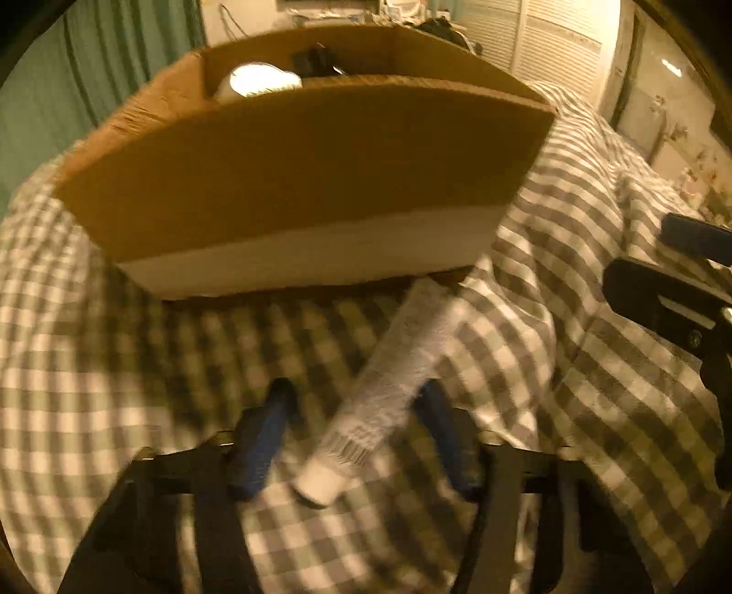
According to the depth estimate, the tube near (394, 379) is 11.2 cm from the camera.
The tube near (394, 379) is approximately 2.5 cm in width.
